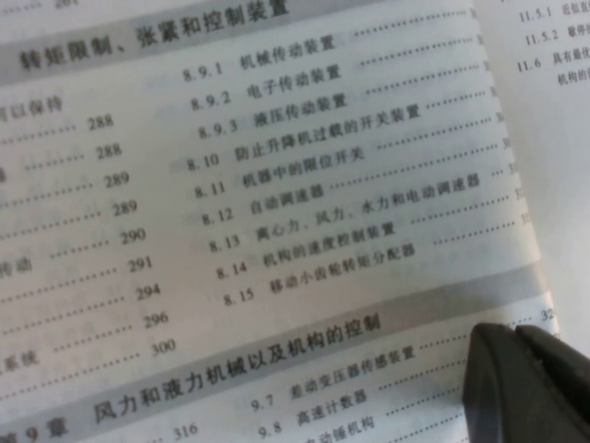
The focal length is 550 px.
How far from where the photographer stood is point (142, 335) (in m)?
0.111

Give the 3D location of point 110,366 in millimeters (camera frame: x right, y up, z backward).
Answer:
(-35, -27, -109)

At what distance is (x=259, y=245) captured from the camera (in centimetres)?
11.6

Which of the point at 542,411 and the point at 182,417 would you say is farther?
the point at 182,417

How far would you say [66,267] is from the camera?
10.8 cm

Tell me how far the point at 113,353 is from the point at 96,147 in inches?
1.60

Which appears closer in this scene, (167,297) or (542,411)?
(542,411)

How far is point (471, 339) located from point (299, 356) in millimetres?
37

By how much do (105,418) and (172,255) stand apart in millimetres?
34

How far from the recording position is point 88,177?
0.109 meters

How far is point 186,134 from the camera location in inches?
4.48

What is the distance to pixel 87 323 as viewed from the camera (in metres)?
0.108

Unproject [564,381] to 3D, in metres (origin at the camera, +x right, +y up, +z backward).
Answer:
(0.043, -0.024, -0.089)

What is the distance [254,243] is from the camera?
116 mm

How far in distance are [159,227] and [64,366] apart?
0.032 m

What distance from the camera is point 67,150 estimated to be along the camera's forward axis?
0.357ft

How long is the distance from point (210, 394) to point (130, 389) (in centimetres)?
1.6

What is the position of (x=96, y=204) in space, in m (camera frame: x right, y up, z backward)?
(-0.038, 0.005, -0.110)

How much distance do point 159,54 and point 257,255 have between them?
0.148 ft

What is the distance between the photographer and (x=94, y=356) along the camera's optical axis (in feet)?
0.356
